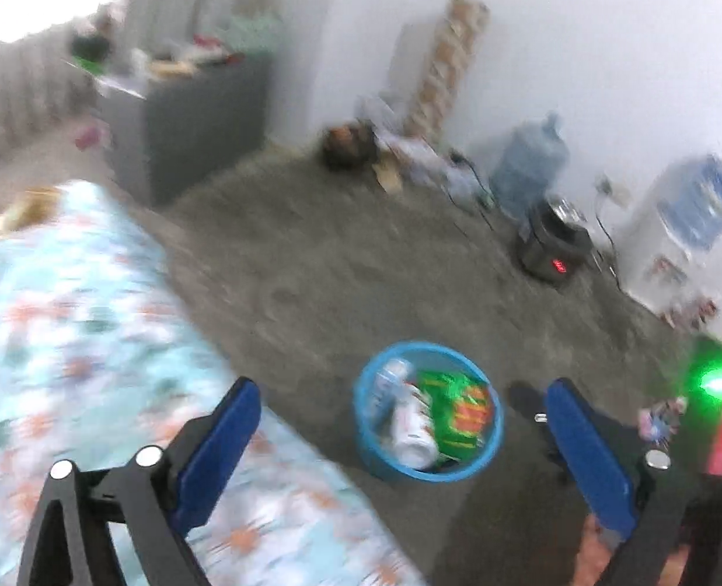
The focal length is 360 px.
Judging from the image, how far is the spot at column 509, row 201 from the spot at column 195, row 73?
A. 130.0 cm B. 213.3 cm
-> A. 130.0 cm
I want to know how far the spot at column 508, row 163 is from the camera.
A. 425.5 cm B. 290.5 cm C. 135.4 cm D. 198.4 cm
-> C. 135.4 cm
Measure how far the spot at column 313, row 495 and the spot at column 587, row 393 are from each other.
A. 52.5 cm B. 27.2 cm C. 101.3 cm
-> C. 101.3 cm
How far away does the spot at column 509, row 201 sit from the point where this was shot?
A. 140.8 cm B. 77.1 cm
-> A. 140.8 cm
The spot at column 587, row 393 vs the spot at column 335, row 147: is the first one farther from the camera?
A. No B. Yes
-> A. No
